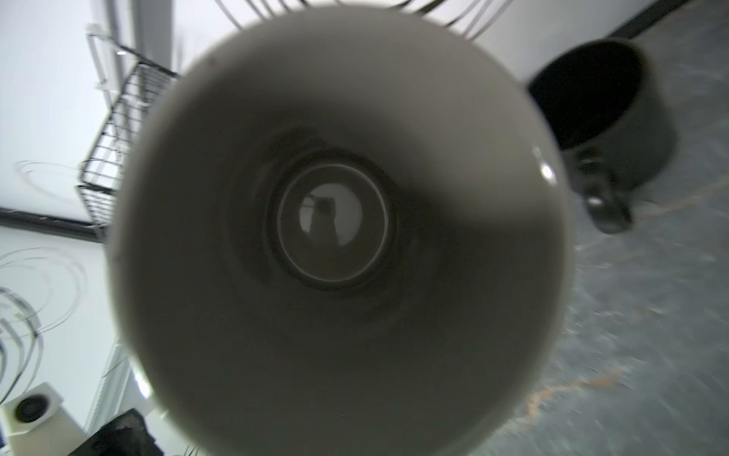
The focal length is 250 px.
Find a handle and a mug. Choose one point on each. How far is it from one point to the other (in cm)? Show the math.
Handle: pixel (606, 205), depth ≈ 17.4 cm
Mug: pixel (596, 94), depth ≈ 21.7 cm
Difference across the image ≈ 9.8 cm
Depth difference = 21.7 - 17.4 = 4.3 cm
Straight-line distance = √(difference across the image² + depth difference²) = √(9.8² + 4.3²) = 10.7 cm
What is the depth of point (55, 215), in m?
0.673
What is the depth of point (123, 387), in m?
0.640
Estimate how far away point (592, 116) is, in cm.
23.7
